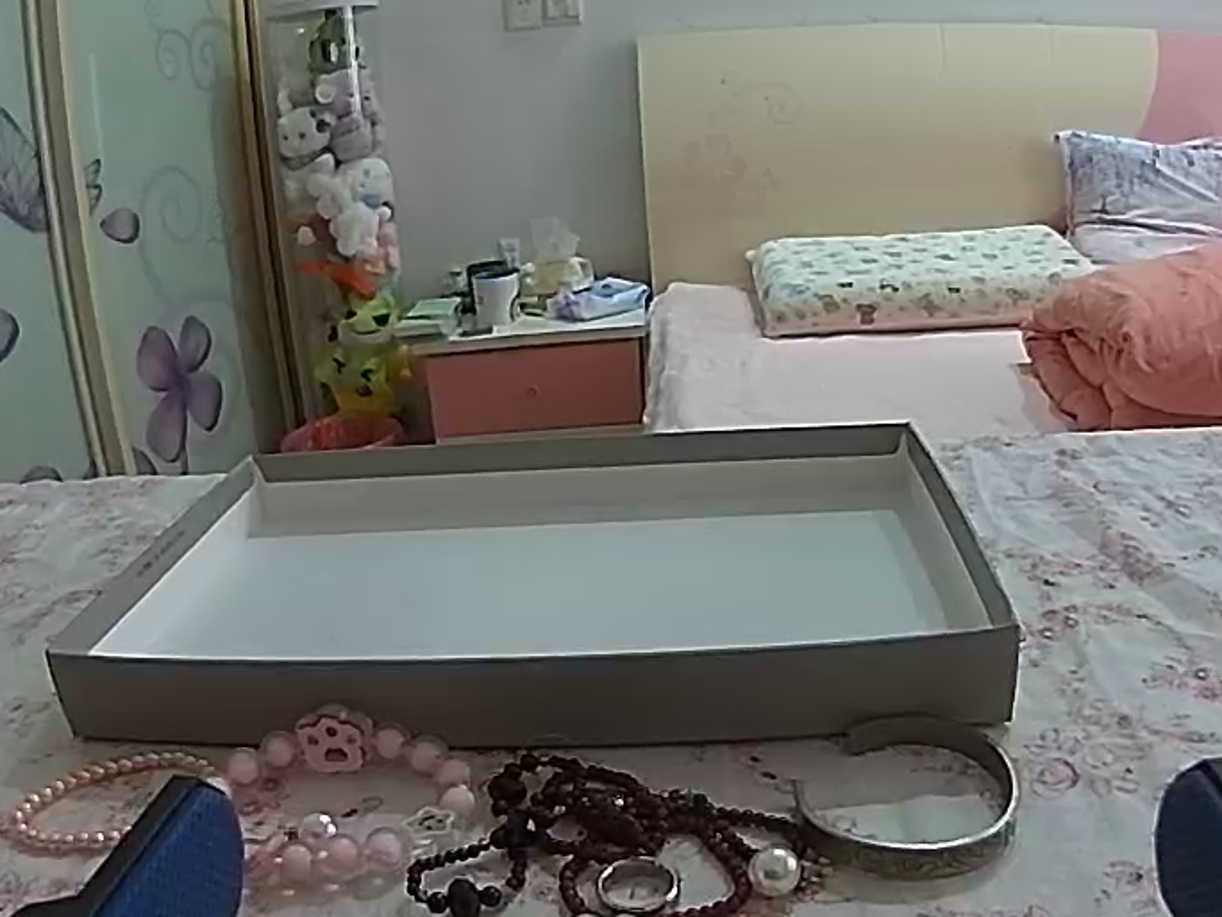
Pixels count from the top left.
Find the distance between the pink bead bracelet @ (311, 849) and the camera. around 27.8 centimetres
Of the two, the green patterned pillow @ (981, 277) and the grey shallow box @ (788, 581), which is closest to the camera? the grey shallow box
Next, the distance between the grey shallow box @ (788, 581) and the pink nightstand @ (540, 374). around 177.6 centimetres
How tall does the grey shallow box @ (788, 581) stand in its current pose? around 3.5 centimetres
